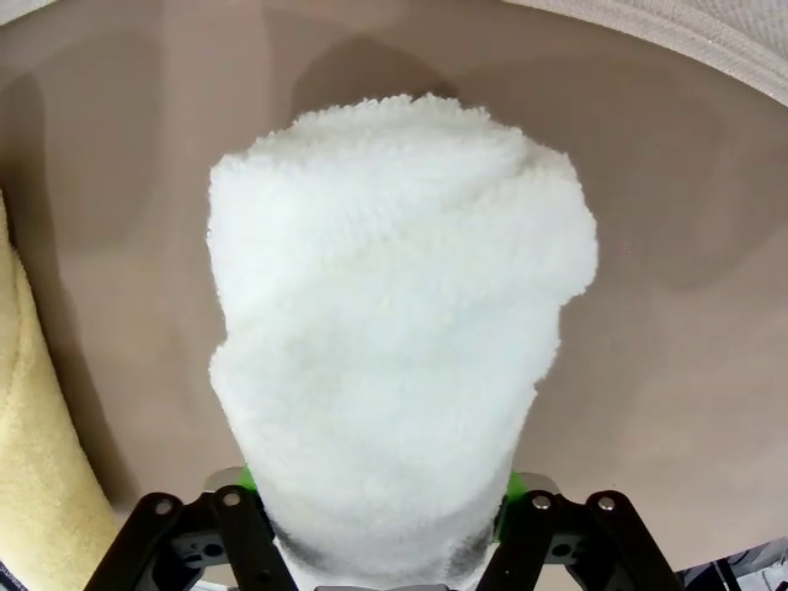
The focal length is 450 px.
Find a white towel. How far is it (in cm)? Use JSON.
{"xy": [400, 245], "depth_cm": 6.8}
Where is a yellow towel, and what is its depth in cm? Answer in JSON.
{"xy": [58, 526], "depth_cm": 13.9}
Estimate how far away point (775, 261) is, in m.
0.134
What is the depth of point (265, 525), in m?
0.087
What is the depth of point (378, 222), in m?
0.067
